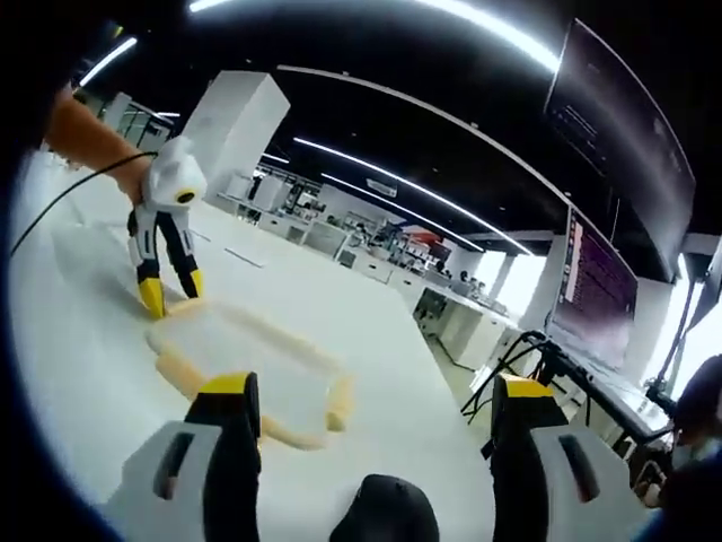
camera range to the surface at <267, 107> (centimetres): 265
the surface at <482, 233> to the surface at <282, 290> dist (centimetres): 521
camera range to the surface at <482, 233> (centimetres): 488
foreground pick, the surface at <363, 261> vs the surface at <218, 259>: surface at <218, 259>
